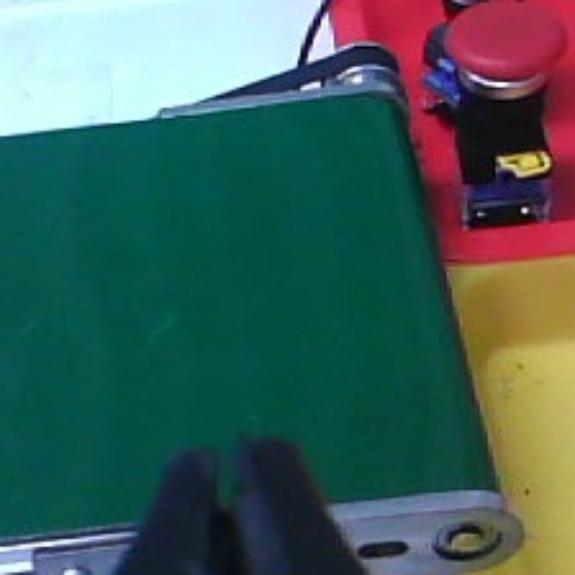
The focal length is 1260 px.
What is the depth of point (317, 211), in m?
0.36
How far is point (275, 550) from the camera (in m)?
0.09
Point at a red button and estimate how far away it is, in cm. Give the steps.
Location: (501, 39)
Endpoints: (445, 41), (566, 41)
Size in pixels = 566 - 445 = 121 px
Physical size ≈ 3.7 cm
Depth = focal length × physical size / size in pixels = 1260 × 3.7 / 121 = 38.5 cm
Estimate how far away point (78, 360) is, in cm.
33.4
